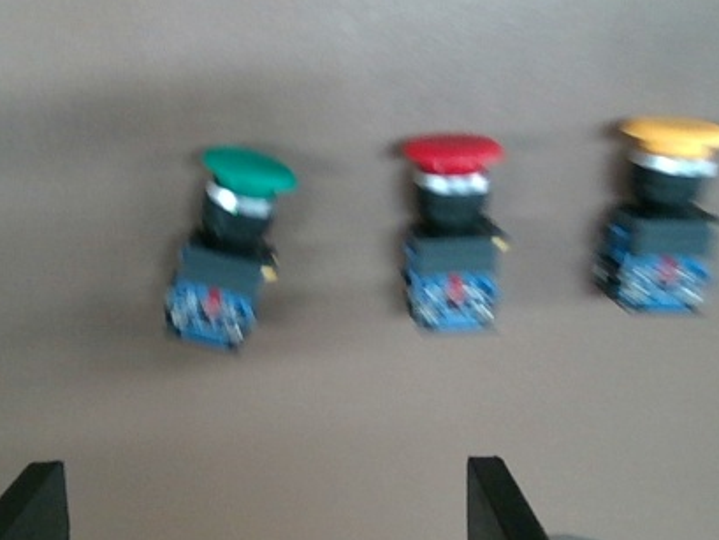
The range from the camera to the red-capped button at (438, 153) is 26.2 cm.
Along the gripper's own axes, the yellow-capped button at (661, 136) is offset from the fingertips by 14.9 cm to the right, 8.1 cm up and 11.0 cm forward.
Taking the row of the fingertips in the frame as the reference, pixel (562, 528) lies below it.
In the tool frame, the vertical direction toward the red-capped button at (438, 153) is up.
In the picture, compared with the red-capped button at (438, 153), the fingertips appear lower.
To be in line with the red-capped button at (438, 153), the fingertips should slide 6.1 cm to the right.
